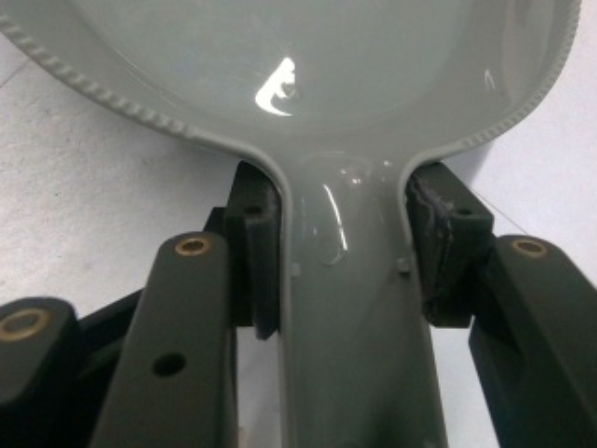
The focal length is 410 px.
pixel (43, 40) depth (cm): 8.4
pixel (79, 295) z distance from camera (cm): 10.9
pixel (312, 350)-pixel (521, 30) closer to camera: pixel (312, 350)
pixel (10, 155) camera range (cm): 11.2
